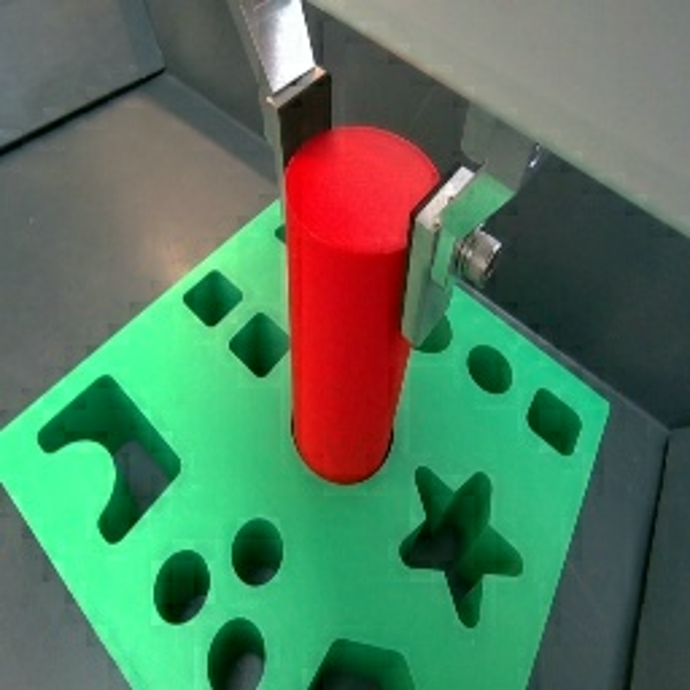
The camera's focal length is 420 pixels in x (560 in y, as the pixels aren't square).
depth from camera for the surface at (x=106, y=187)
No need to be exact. 361mm, roughly.
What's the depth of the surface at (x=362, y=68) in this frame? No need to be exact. Around 325mm.
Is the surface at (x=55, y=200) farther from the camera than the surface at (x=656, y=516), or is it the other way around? The farther one is the surface at (x=55, y=200).
